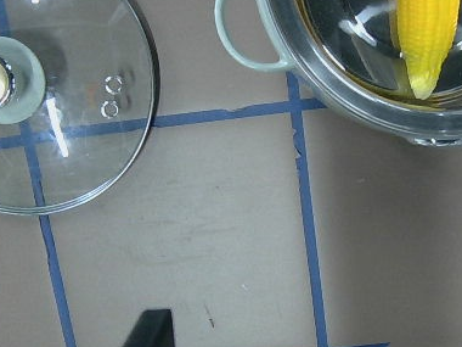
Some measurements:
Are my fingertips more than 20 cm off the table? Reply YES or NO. YES.
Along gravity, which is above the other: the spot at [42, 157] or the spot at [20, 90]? The spot at [20, 90].
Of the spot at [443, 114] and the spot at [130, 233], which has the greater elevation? The spot at [443, 114].
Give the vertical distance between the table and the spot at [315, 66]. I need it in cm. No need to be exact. ~14 cm.
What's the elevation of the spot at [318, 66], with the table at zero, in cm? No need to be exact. ~14 cm.
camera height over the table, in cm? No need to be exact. ~51 cm.
